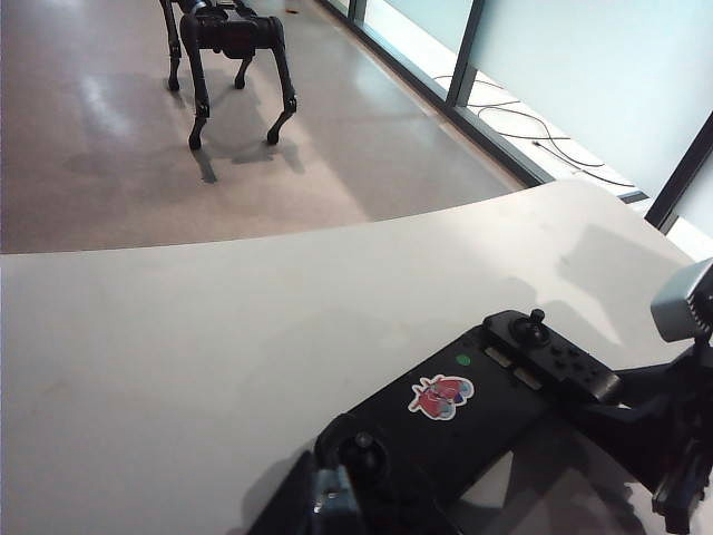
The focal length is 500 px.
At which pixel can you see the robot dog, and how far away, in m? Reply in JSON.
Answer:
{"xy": [230, 27], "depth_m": 1.581}

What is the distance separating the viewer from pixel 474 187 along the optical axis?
6.383 feet

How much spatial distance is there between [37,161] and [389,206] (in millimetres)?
1159

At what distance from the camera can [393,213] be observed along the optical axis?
1.738m

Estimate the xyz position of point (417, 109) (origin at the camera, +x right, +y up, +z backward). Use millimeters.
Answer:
(241, 750, -2387)

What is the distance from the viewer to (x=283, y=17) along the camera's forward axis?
3022 millimetres

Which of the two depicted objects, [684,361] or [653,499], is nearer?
[653,499]

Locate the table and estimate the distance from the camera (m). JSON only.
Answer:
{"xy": [167, 357], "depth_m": 0.360}

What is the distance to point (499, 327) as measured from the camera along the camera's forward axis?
394 millimetres

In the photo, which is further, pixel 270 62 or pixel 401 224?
pixel 270 62

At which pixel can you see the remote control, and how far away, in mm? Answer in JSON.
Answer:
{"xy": [468, 402], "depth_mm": 341}

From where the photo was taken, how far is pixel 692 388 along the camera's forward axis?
289mm

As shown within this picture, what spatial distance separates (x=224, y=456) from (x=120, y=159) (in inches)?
65.48

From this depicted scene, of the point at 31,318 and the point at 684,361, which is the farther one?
the point at 31,318

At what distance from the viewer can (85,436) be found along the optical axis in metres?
0.309

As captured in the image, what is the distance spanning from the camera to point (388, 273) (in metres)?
0.464

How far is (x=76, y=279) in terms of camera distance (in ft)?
1.301

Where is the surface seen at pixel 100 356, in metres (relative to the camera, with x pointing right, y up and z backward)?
(-0.183, -0.060, -0.351)

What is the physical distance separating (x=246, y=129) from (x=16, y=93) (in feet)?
2.886

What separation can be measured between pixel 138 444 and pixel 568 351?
0.300 m
